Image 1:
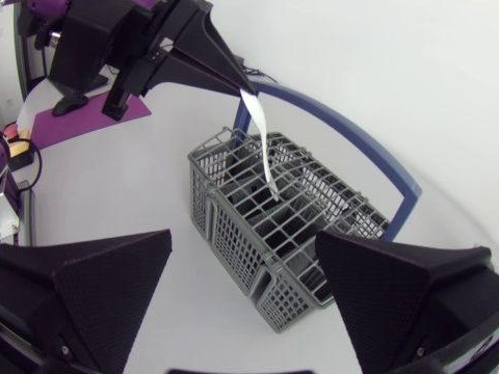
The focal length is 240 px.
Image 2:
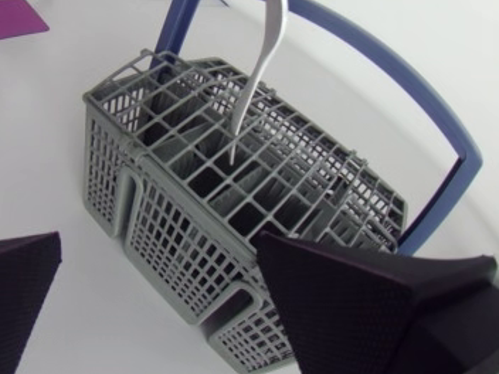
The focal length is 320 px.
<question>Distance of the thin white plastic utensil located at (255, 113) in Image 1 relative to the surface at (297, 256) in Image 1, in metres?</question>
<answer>My estimate is 0.13 m.</answer>
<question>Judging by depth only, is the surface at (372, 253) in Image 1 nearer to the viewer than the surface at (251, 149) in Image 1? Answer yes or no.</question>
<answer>Yes.</answer>
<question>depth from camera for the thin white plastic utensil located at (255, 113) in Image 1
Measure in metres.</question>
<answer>Approximately 0.18 m.</answer>
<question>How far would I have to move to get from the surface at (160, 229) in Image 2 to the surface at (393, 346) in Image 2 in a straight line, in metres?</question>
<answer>Close to 0.18 m.</answer>
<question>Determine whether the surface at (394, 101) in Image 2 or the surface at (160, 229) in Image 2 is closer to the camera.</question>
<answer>Should be the surface at (160, 229) in Image 2.</answer>
